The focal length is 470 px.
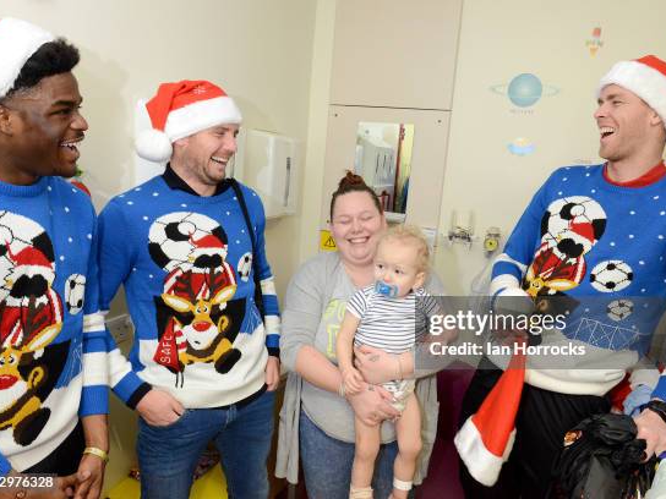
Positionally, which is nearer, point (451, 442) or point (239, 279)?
point (239, 279)

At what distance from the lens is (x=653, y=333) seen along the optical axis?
4.72ft

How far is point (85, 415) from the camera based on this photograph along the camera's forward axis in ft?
4.10

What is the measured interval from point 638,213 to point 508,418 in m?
0.74

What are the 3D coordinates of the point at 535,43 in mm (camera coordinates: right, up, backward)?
(1074, 1093, -2438)

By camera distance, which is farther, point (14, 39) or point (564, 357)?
point (564, 357)

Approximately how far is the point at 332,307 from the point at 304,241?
5.00 feet

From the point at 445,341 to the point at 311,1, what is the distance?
7.53 feet

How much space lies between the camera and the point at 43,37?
106 cm

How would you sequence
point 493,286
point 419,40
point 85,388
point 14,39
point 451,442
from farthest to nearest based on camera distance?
point 419,40
point 451,442
point 493,286
point 85,388
point 14,39

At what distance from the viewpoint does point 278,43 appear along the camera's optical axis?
104 inches

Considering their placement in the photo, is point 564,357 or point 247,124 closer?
point 564,357

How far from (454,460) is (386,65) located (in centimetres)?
220

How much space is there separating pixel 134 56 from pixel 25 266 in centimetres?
104

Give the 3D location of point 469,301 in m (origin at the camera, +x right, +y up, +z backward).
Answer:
(0.62, -0.23, -2.08)

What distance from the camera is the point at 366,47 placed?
9.27ft

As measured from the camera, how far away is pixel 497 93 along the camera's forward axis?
8.36 feet

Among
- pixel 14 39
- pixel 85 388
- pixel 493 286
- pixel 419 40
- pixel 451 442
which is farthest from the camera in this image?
pixel 419 40

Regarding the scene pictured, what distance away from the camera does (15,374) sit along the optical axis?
106 cm

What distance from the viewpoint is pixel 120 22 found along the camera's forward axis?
1699 mm

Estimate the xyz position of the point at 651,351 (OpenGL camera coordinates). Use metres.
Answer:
(1.00, -0.32, -1.44)

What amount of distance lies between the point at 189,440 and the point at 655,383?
1458mm

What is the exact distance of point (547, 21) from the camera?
7.88 feet
